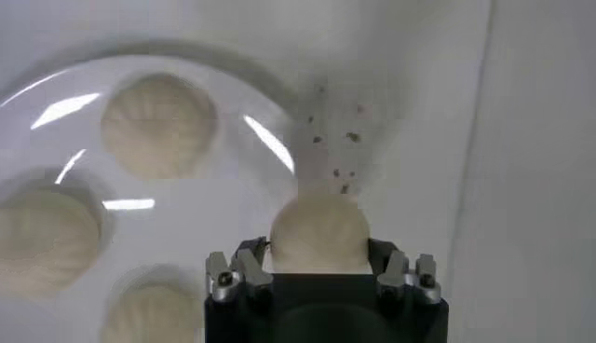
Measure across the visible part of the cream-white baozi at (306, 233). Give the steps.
Real span ≈ 7.3 cm
Endpoints: (270, 233), (369, 233)
Span in pixels = 369 − 270 = 99 px
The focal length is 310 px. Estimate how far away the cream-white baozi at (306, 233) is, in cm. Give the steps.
Depth = focal length × real span / span in pixels = 310 × 7.3 / 99 = 22.9 cm
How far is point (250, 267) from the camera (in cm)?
16.4
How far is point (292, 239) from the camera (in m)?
0.21
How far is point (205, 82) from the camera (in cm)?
29.9
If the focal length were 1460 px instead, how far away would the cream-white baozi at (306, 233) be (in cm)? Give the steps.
Depth = focal length × real span / span in pixels = 1460 × 7.3 / 99 = 107.7 cm
